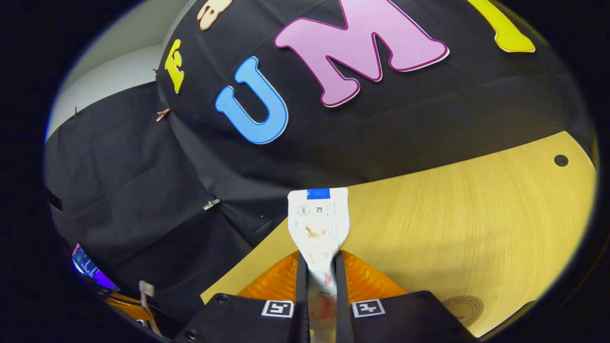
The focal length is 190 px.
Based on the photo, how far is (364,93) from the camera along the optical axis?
1.368ft

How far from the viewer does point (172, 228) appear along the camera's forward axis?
0.79 m

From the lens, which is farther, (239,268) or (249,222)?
(249,222)

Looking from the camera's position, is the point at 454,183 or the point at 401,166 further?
the point at 401,166

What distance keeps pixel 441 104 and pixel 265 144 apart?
619mm

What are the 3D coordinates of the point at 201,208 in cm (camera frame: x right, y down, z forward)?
(-56.7, 22.4, 89.2)

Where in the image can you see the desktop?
(560, 161)

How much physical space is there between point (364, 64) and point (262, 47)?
32.0 centimetres

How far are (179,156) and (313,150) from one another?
0.81m

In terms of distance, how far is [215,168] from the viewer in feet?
3.00

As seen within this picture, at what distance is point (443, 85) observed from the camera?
0.29 meters

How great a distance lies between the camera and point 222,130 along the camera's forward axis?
80.3 centimetres

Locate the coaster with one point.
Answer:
[466, 309]

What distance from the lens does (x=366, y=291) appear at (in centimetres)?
7.9

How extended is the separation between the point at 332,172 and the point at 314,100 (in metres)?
0.30

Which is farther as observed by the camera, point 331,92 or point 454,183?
point 331,92

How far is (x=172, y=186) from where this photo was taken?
0.82 meters

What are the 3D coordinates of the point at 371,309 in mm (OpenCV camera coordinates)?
(28, 70, 57)

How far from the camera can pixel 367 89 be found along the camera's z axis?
0.41m

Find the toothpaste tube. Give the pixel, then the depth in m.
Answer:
(318, 224), 0.126 m
